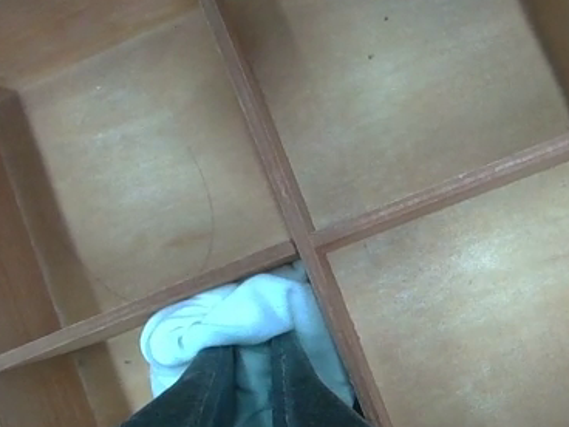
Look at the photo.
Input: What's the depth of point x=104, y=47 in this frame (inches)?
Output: 7.5 inches.
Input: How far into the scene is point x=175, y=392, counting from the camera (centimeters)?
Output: 10.0 centimeters.
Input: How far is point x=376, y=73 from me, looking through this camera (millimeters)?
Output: 181 millimeters.
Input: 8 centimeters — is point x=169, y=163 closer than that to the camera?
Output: No.
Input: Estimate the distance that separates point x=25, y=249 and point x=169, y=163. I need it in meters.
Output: 0.051 meters.
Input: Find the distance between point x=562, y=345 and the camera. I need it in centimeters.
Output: 16.6 centimeters.
